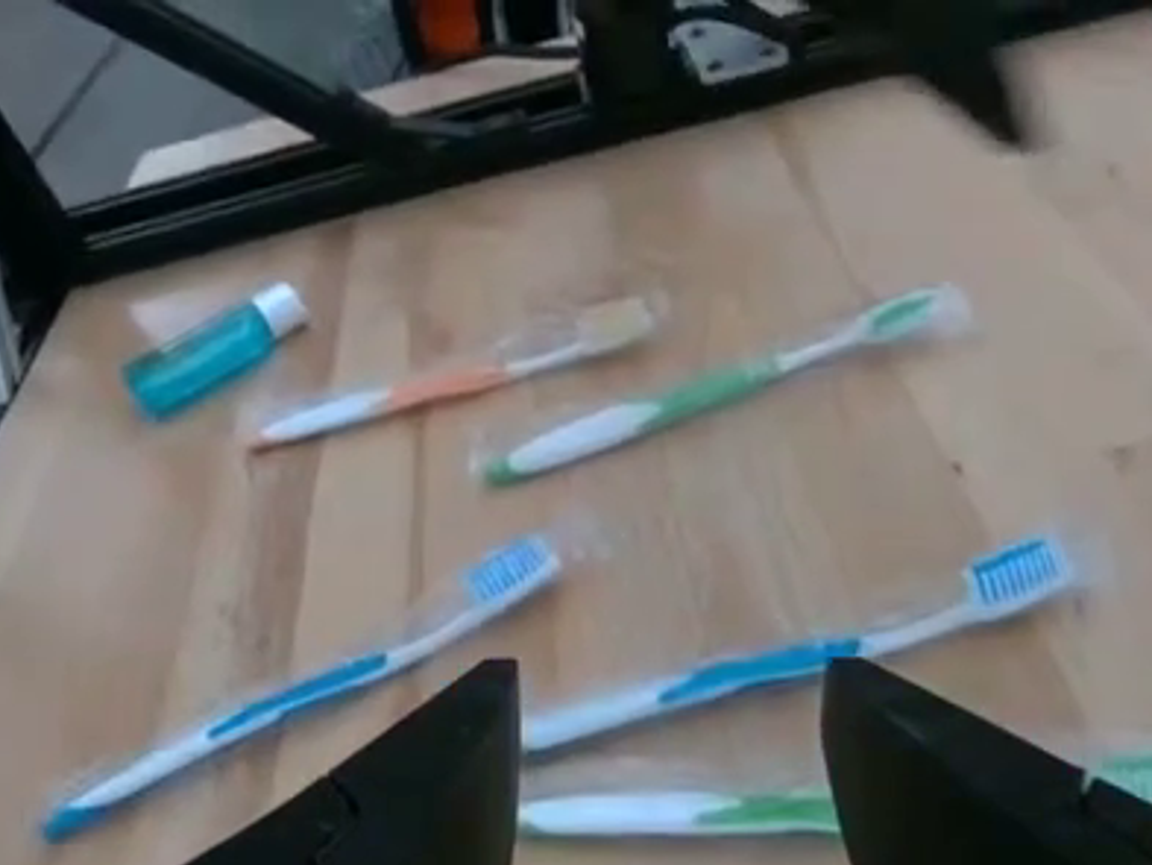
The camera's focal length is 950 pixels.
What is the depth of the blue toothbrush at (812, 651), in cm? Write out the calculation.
Physical size ≈ 16.2 cm
Endpoints: (543, 749), (1069, 559)
Apparent size = √((1069 - 543)² + (749 - 559)²) = 559 px
Depth = focal length · physical size / apparent size = 950 · 16.2 / 559 = 27.5 cm
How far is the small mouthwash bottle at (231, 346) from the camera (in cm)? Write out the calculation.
Physical size ≈ 9.2 cm
Endpoints: (133, 398), (304, 308)
Apparent size = √((304 - 133)² + (398 - 308)²) = 193 px
Depth = focal length · physical size / apparent size = 950 · 9.2 / 193 = 45.3 cm
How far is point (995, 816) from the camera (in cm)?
7.0
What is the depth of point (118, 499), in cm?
41.0
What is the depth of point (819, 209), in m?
0.445
